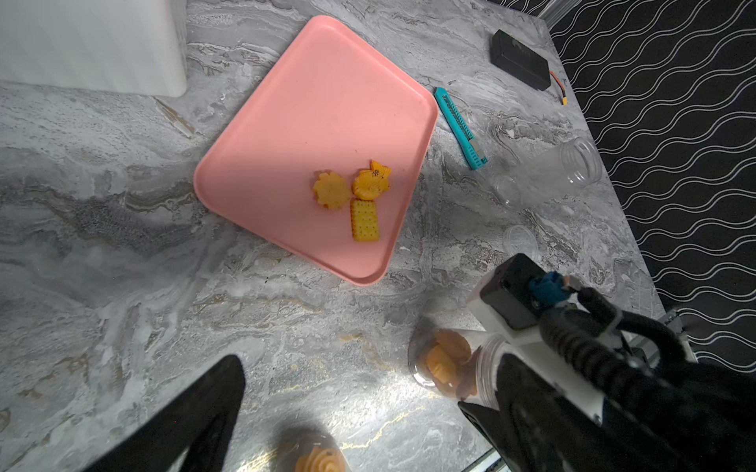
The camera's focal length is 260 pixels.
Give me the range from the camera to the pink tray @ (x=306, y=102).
~33.2 cm
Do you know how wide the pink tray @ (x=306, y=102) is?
~22.4 cm
